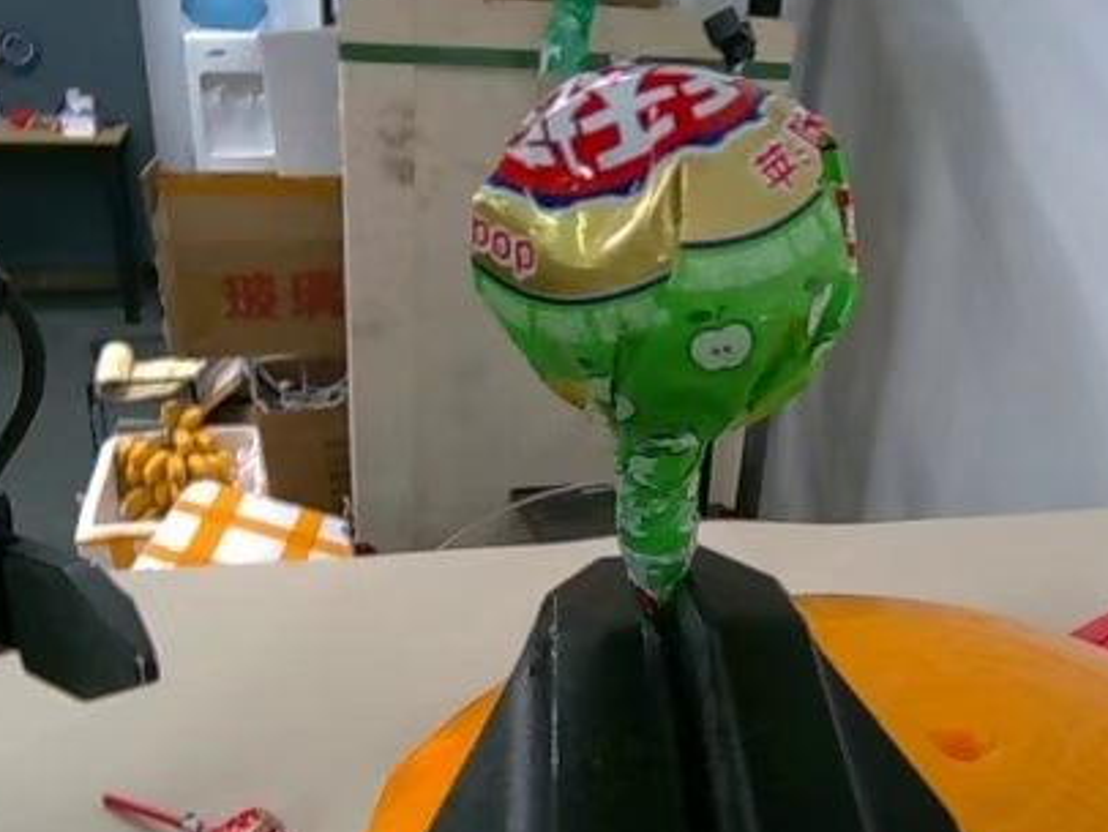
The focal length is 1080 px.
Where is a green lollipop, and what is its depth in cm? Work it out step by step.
Position in the image: (667, 230)
Opposite edges: (541, 378), (849, 213)
Size in pixels = √((849 − 541)² + (378 − 213)²) = 349 px
Actual size ≈ 2.8 cm
Distance from the camera = focal length × actual size / size in pixels = 1080 × 2.8 / 349 = 8.7 cm
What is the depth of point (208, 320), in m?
1.26
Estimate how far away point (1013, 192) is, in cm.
92.4
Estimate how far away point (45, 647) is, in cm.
21.1
